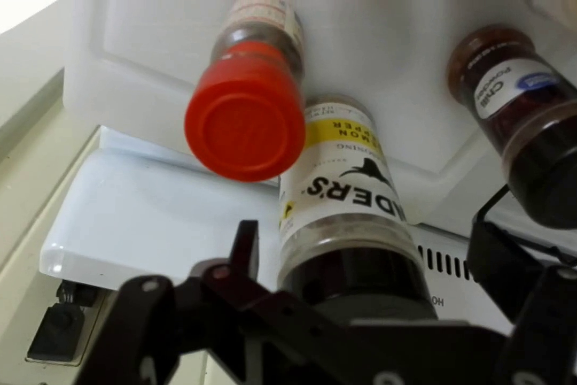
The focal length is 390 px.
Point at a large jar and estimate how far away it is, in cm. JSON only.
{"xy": [243, 113], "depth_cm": 13.6}
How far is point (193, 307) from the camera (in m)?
0.111
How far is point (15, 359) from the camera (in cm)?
25.8
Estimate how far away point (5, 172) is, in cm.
37.5
